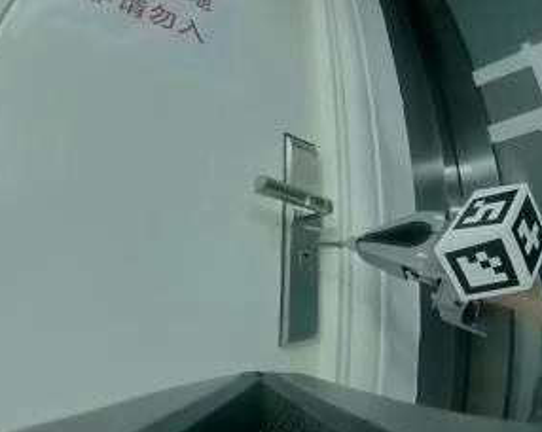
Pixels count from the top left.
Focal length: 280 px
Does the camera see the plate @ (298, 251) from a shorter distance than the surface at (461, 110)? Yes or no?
yes
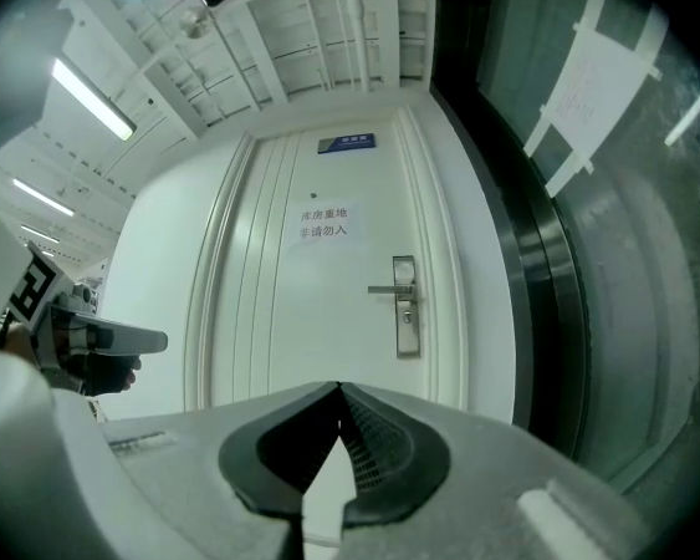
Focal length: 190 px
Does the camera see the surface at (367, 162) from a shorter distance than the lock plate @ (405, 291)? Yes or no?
no
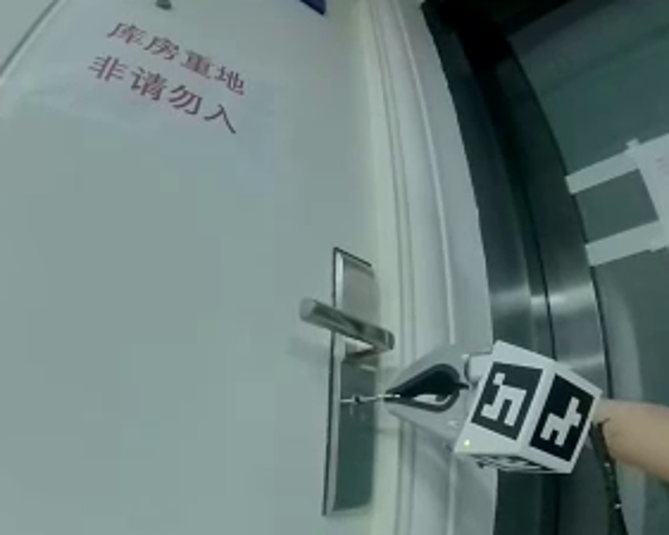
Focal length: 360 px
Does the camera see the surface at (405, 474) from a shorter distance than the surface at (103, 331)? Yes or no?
no
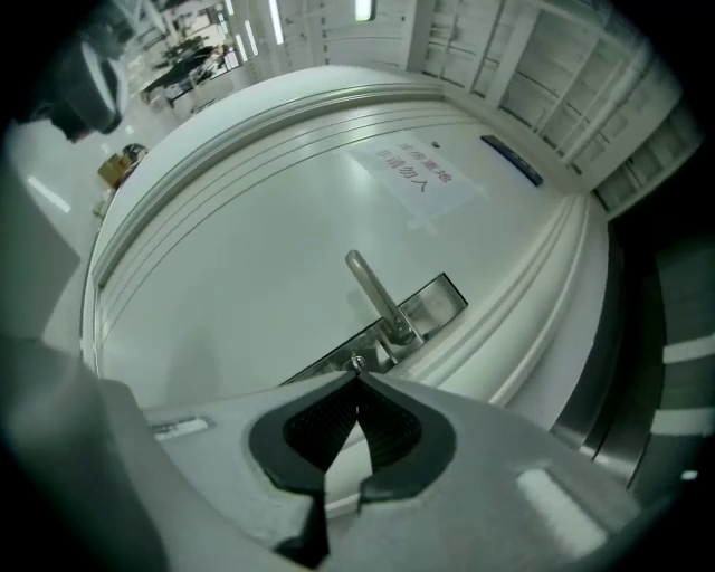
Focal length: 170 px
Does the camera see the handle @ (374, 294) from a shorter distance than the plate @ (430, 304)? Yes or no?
yes
